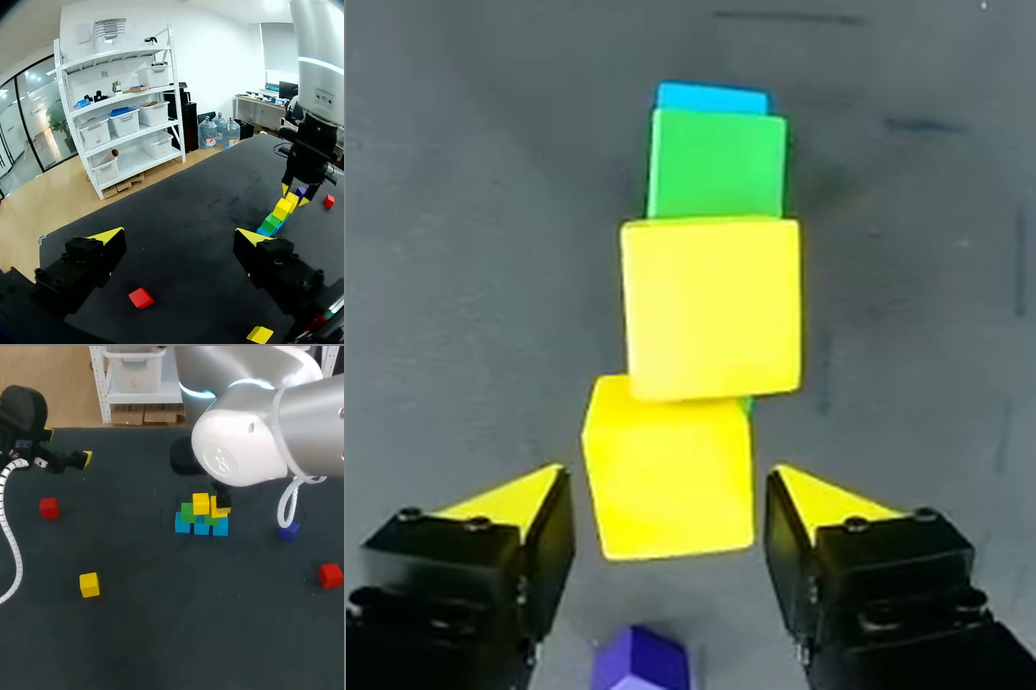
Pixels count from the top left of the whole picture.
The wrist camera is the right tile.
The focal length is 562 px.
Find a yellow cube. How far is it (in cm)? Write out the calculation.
Position in the image: (667, 463)
Edge pixels: (584, 467), (751, 467)
Span in the image = 751 - 584 = 167 px
Actual span ≈ 3.0 cm
Depth = focal length · actual span / span in the image = 562 · 3.0 / 167 = 10.1 cm
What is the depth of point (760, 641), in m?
0.203
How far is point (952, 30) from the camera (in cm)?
17.3
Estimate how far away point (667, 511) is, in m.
0.097
